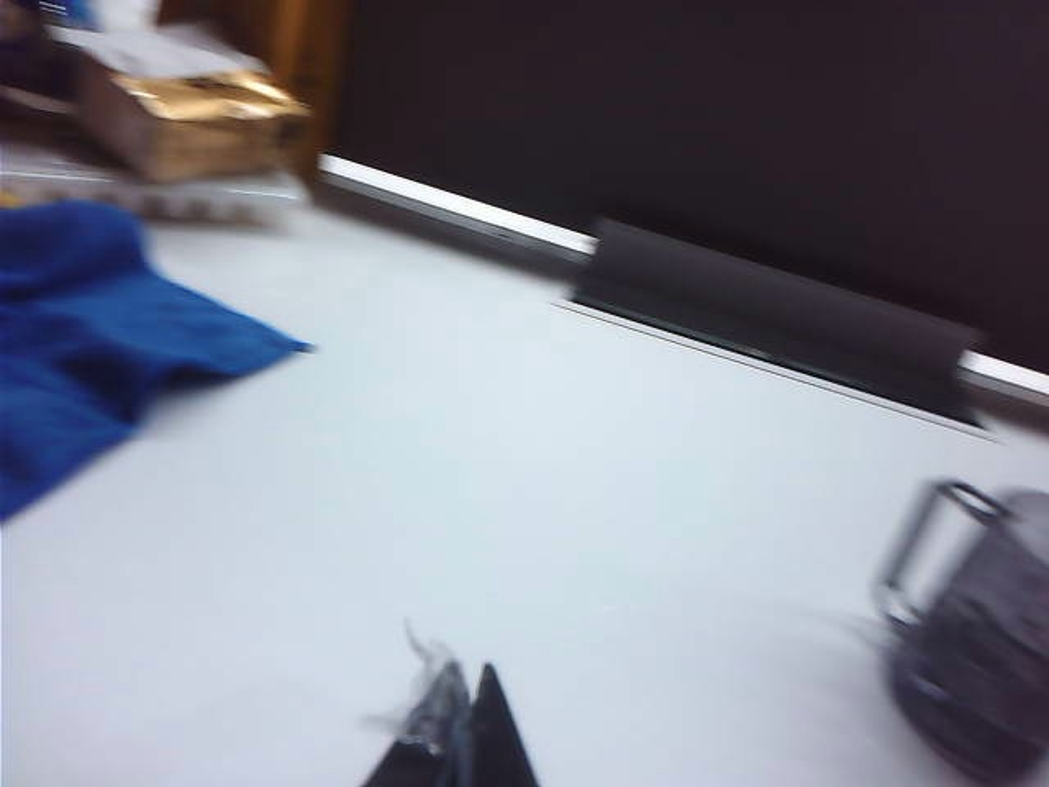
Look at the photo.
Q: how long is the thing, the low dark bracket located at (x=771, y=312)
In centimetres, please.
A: around 35.9 centimetres
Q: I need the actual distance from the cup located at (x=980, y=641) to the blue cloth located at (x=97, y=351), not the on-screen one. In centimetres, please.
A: around 41.5 centimetres
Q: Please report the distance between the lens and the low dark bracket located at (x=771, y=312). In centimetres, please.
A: around 69.9 centimetres
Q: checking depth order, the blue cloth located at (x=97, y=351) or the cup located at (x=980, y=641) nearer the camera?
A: the cup
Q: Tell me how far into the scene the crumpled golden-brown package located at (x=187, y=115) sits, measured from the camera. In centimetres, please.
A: around 54.4 centimetres
